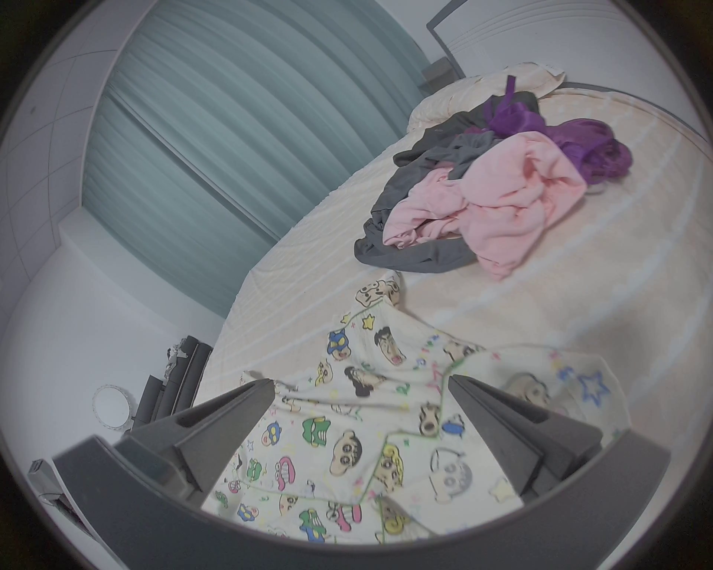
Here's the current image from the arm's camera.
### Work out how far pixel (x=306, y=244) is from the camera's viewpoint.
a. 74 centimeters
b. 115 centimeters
a.

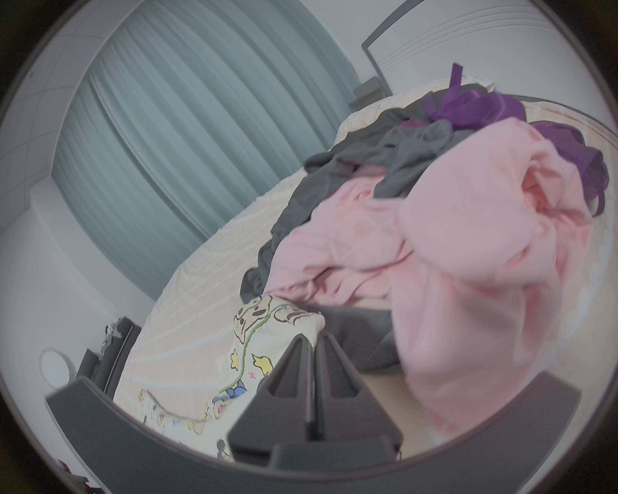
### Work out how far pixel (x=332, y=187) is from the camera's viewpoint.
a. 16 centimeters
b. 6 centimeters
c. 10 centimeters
a.

